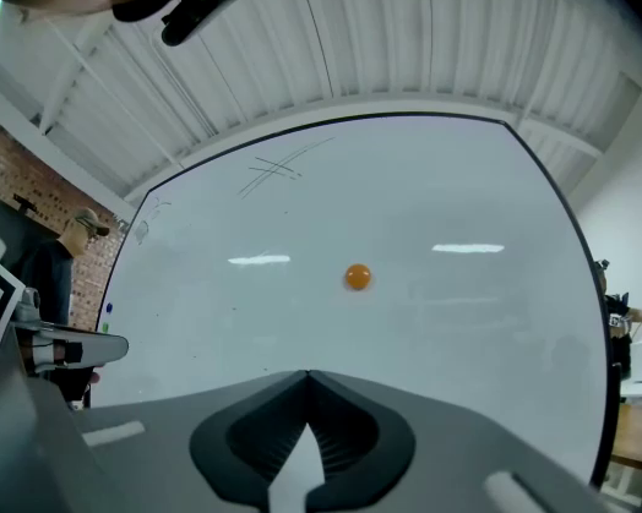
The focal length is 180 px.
[INFO] more remote of the orange magnet at (x=357, y=278) and the spot at pixel (x=321, y=136): The spot at pixel (x=321, y=136).
[INFO] more remote of the spot at pixel (x=423, y=283) and the spot at pixel (x=264, y=250): The spot at pixel (x=264, y=250).
[INFO] more remote of the spot at pixel (x=462, y=343) and the spot at pixel (x=464, y=173): The spot at pixel (x=464, y=173).
